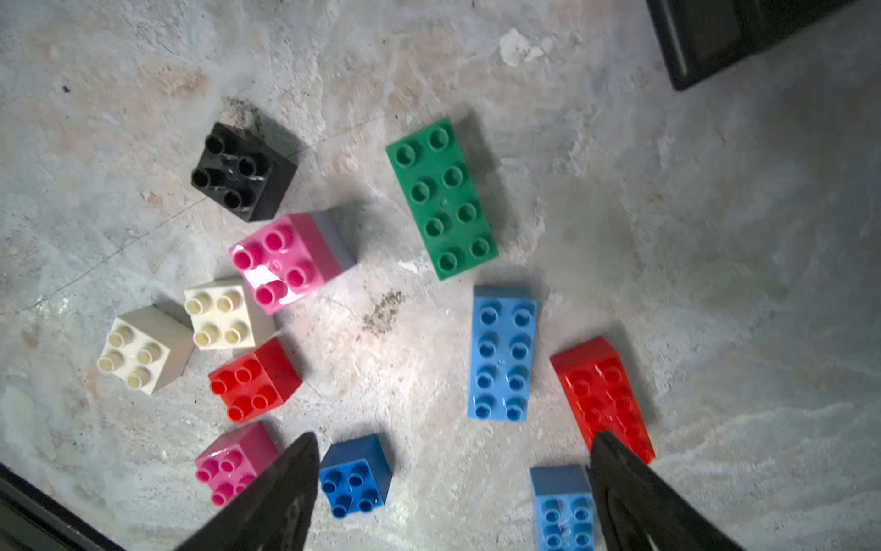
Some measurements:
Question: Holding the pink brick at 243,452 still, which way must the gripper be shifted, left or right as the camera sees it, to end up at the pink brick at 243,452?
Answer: left

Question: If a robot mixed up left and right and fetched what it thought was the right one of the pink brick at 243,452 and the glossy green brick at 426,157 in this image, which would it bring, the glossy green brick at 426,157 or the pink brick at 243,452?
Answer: the pink brick

